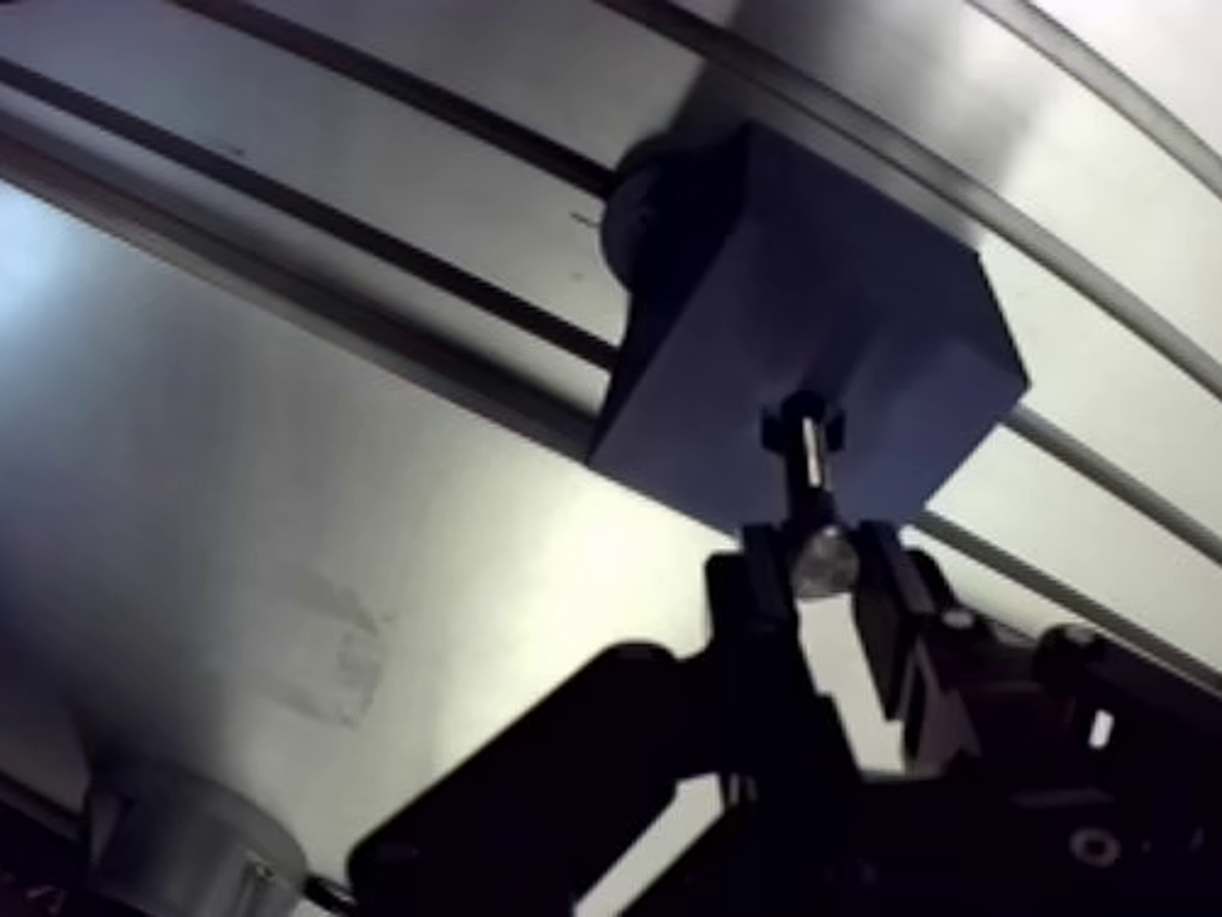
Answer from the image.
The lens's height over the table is 238 millimetres.
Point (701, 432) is 66 millimetres above the table.
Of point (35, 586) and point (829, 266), point (35, 586) is lower.
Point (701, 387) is 66 millimetres above the table.
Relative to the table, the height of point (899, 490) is 67 millimetres.
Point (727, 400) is 66 millimetres above the table.
